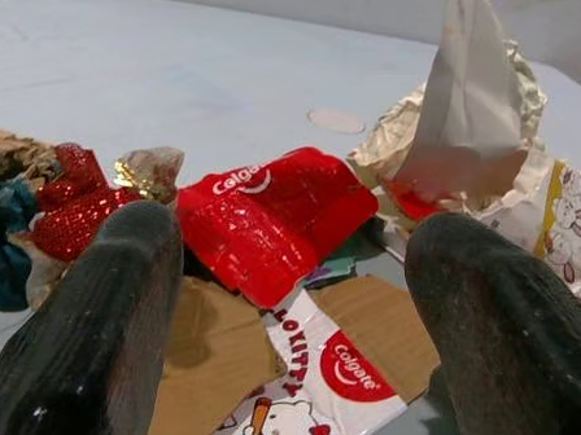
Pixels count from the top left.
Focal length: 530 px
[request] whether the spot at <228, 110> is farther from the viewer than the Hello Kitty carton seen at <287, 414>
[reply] Yes.
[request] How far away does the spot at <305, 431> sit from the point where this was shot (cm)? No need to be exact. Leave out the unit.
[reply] 17
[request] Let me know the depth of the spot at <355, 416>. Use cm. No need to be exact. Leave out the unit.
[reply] 17
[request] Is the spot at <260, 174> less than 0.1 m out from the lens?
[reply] No.
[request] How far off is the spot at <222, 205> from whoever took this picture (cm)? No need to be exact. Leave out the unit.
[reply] 24
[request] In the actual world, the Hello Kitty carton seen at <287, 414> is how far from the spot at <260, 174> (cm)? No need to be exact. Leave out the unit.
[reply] 12
